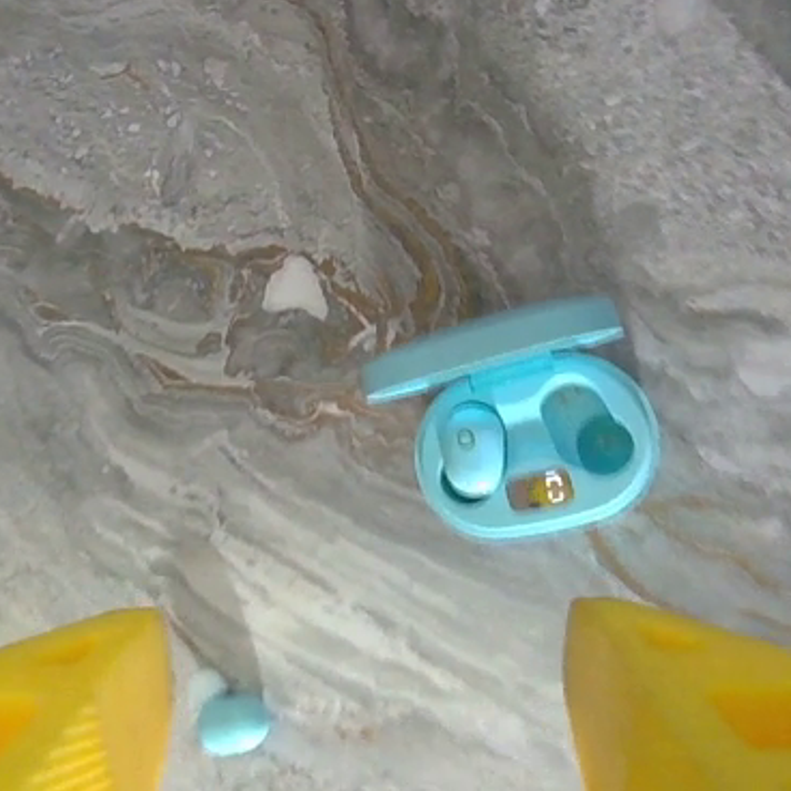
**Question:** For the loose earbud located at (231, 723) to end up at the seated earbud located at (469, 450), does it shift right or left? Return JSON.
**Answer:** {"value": "right"}

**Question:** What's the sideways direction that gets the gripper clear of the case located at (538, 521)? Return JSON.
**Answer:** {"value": "left"}

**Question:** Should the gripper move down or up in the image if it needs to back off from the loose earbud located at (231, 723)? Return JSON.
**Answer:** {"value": "up"}

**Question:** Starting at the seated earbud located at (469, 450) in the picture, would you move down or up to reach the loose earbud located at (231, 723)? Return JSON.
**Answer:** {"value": "down"}

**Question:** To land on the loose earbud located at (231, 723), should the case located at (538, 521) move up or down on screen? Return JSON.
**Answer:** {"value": "down"}

